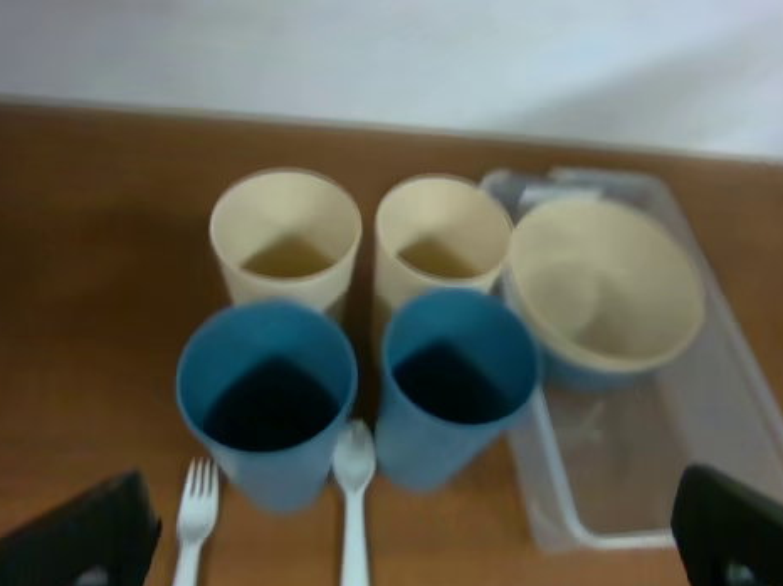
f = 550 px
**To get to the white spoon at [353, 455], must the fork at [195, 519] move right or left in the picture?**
right

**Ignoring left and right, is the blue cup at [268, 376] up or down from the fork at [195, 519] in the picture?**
up

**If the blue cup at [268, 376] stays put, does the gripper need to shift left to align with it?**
yes

